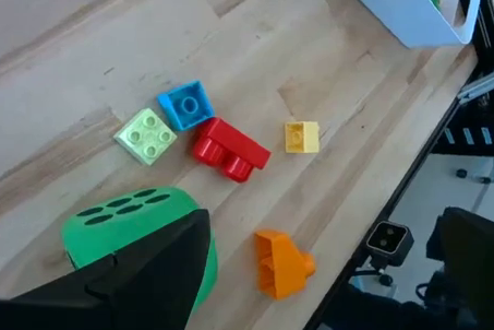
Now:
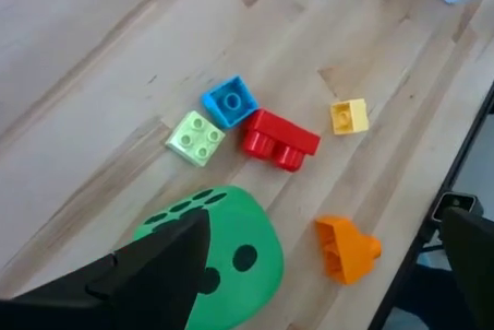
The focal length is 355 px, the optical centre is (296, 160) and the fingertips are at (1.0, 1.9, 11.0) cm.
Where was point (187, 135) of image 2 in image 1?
[137, 132]
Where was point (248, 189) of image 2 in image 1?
[192, 194]
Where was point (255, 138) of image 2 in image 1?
[207, 144]
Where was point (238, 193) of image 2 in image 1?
[181, 197]
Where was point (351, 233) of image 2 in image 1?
[289, 249]
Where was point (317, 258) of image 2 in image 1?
[252, 270]
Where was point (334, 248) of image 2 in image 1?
[269, 262]
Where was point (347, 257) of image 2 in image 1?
[281, 272]
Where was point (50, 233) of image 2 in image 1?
out of view
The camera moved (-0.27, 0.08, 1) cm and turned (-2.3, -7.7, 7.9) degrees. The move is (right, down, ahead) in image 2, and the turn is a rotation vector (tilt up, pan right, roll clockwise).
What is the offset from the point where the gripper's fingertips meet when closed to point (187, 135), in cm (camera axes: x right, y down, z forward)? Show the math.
In image 1: (137, 132)
Lens distortion: small
Without the rotation = (137, 132) rotated by (2.3, 7.7, -7.9) degrees = (188, 137)
Shift in y = 137 - 135 = 2 px, too small to triangulate
Estimated depth: about 26.7 cm
Right of the camera = (x - centre x) * depth / focal length = (187 - 296) * 26.7 / 355 = -8.2 cm
Down from the camera = (y - centre y) * depth / focal length = (135 - 160) * 26.7 / 355 = -1.9 cm
From the fingertips = (right, down, depth) - fingertips = (-8.2, -1.9, 26.7) - (1.0, 1.9, 11.0) = (-9.2, -3.8, 15.7) cm
Between the fingers? no
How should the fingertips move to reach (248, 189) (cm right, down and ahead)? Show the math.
In image 1: (192, 194)
Lens distortion: small
Without the rotation = (192, 194) rotated by (2.3, 7.7, -7.9) degrees = (247, 189)
Shift in x = 247 - 248 = -1 px, too small to triangulate
Estimated depth: about 31.6 cm
Right of the camera = (x - centre x) * depth / focal length = (248 - 296) * 31.6 / 355 = -4.3 cm
Down from the camera = (y - centre y) * depth / focal length = (189 - 160) * 31.6 / 355 = 2.6 cm
From the fingertips = (right, down, depth) - fingertips = (-4.3, 2.6, 31.6) - (1.0, 1.9, 11.0) = (-5.3, 0.7, 20.6) cm
Between the fingers? no
